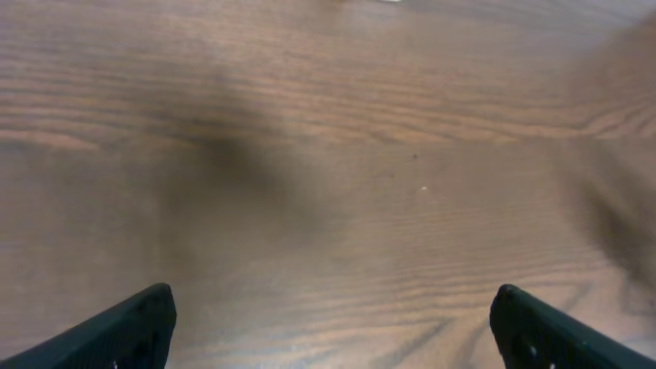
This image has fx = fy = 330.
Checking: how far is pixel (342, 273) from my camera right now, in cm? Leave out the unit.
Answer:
28.7
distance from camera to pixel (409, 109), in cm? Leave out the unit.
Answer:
37.0
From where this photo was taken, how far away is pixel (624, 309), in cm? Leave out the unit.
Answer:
37.2
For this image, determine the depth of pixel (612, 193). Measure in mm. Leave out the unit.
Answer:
430
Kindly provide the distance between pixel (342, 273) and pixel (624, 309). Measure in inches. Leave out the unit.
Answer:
13.3
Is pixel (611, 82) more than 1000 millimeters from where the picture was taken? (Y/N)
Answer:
N
